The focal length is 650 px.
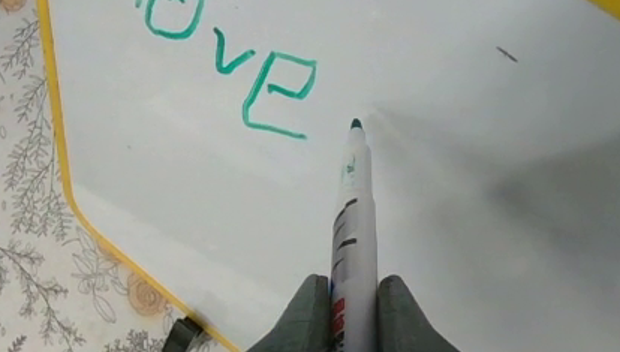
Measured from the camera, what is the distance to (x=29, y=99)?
0.43 meters

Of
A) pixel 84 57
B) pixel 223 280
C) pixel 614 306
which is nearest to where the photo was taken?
pixel 614 306

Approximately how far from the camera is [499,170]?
18.1 cm

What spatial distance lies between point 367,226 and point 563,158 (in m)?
0.06

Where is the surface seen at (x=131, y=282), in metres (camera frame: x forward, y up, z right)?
(0.402, -0.065, -0.109)

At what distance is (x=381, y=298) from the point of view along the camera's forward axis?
0.407ft

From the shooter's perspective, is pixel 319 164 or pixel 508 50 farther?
pixel 319 164

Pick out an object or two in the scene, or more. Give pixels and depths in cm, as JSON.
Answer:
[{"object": "grey marker", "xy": [352, 217], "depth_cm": 14.8}]

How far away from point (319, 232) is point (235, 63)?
7.1cm

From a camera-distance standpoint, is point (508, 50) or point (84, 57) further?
point (84, 57)

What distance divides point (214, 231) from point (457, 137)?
146 millimetres

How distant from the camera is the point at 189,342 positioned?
0.35 m

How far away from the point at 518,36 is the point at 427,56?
2.7 cm

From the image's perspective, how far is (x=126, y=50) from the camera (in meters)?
0.26

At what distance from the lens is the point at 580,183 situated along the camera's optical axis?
16.7cm

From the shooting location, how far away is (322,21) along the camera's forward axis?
19.0 cm

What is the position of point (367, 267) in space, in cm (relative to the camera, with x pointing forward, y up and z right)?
(13.6, -1.9, 1.2)

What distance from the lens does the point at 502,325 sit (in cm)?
21.8
